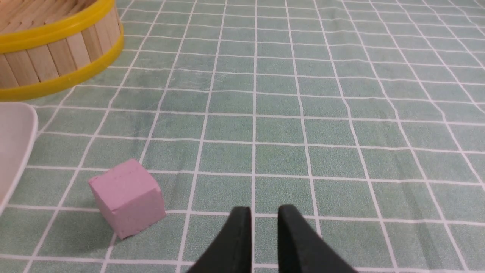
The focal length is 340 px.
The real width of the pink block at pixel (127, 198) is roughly 43 mm.
